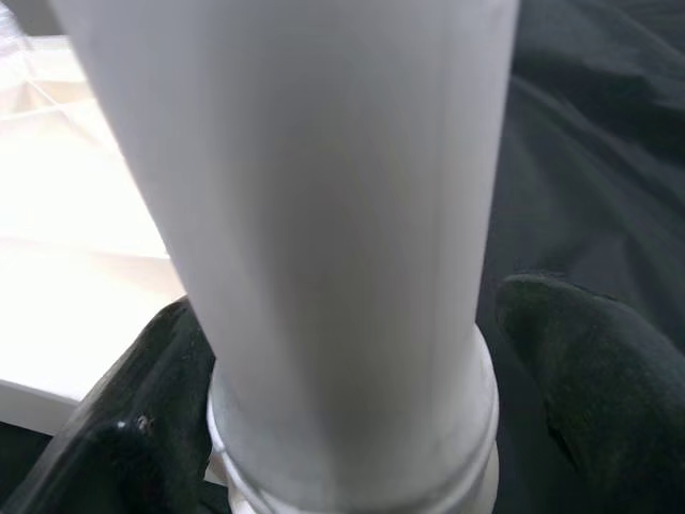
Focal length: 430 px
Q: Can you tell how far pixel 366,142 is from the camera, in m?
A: 0.04
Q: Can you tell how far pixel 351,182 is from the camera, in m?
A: 0.05
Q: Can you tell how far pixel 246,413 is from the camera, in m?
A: 0.07
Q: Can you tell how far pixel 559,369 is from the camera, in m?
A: 0.07
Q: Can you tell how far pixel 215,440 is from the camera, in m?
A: 0.07
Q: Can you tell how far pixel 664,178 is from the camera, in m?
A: 0.21
